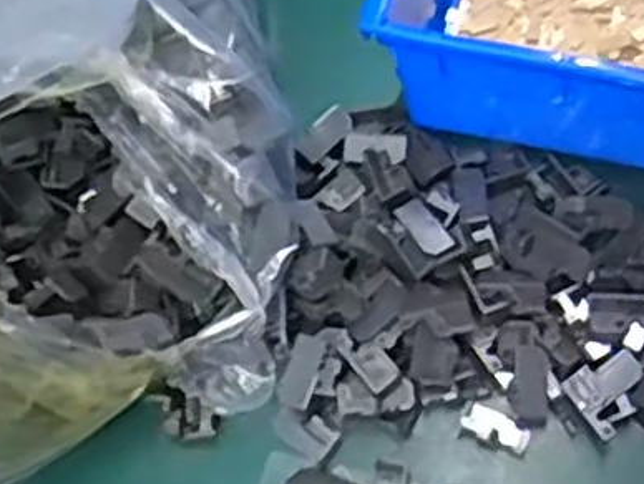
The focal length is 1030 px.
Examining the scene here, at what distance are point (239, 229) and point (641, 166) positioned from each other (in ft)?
0.436

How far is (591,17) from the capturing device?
0.353m

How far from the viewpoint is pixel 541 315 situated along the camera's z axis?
311mm

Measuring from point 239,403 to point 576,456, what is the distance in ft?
0.332

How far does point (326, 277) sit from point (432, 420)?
5.4 centimetres

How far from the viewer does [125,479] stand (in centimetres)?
32.9

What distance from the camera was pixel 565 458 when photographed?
308 millimetres

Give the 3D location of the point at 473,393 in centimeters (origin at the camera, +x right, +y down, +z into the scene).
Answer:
(4.7, 4.7, 31.6)

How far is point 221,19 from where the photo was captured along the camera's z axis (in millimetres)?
309

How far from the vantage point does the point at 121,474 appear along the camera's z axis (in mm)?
330

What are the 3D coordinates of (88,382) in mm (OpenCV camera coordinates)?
(-61, 37, 291)

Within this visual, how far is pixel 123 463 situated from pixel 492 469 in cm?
11.2

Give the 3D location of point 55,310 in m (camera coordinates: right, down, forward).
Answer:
(-0.072, 0.018, 0.301)

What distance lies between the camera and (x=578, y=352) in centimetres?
30.5

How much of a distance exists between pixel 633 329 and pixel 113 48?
0.171 metres

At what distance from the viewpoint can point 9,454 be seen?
29.8 centimetres

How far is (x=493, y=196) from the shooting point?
32.8 centimetres
